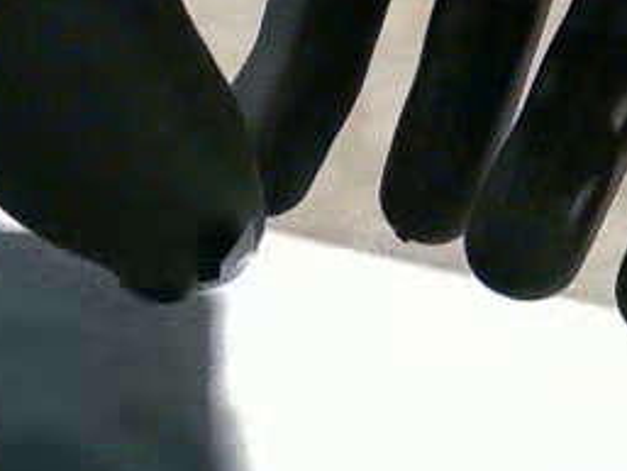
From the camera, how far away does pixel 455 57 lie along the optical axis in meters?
0.136

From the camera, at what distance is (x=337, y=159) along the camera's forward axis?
57.9 centimetres

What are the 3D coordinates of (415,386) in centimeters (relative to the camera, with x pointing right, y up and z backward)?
(3.8, -5.5, -34.8)

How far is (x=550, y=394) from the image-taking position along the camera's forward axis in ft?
1.170

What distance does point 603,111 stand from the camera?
12.3 centimetres

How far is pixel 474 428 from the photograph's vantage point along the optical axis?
31.2 cm

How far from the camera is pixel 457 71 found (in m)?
0.135

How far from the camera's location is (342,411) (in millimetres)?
313

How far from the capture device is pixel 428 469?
0.907ft

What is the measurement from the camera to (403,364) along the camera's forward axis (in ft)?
1.211
